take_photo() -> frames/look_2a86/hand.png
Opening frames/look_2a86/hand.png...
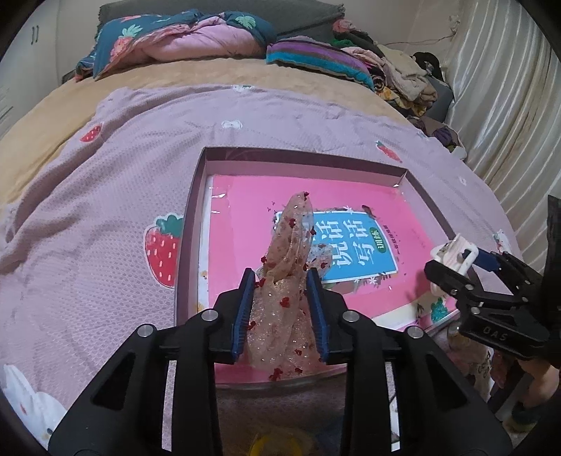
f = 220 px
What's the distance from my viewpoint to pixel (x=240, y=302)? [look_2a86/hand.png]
Around 8.7 centimetres.
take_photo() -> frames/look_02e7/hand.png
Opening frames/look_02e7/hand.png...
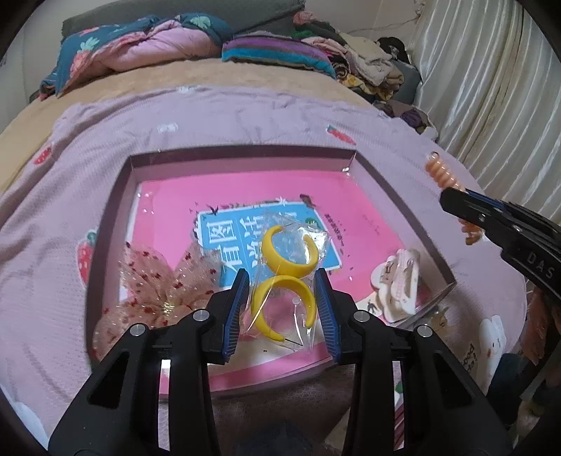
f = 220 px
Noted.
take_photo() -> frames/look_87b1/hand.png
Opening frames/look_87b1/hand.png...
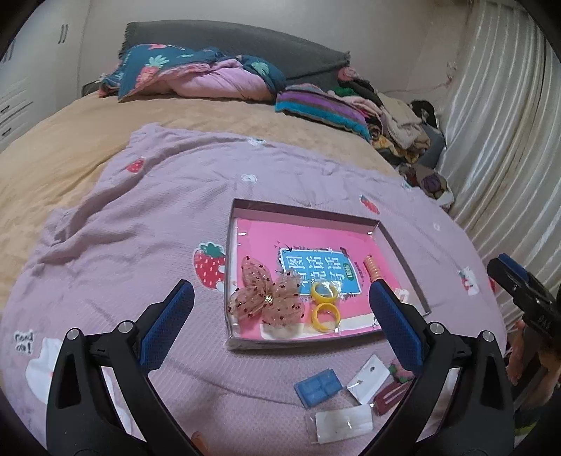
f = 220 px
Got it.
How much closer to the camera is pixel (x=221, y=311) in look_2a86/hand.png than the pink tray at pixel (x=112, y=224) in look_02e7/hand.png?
6.5 centimetres.
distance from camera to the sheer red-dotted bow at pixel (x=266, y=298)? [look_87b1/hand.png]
Around 23.3 centimetres.
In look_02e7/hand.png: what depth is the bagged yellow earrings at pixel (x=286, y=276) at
Around 11.3 centimetres.
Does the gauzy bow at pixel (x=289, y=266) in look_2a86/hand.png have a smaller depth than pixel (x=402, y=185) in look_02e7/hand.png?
Yes.
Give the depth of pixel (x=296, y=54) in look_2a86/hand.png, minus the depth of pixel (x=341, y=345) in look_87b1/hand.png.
57.9 centimetres.
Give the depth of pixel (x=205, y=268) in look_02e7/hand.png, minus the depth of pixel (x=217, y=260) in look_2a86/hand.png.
-3.7 centimetres.
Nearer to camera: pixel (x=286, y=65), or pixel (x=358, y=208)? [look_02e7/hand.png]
Pixel (x=358, y=208).
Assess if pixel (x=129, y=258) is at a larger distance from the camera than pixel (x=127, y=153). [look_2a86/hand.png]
No.
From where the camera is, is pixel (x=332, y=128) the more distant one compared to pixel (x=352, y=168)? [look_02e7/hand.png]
Yes.
